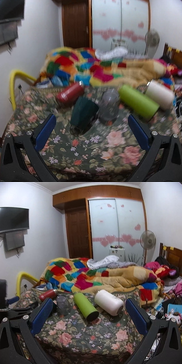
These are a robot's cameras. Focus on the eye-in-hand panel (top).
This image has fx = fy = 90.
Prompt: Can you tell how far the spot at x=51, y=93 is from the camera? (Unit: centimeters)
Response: About 50.6 cm.

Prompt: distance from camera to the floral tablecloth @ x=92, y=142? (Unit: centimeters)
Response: About 21.2 cm.

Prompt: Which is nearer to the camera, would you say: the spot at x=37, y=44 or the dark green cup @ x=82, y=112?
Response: The dark green cup @ x=82, y=112.

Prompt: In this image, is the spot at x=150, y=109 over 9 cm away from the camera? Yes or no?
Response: Yes.

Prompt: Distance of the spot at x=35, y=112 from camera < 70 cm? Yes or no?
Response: Yes.

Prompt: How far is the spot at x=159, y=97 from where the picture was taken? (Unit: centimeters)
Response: About 24.8 cm.

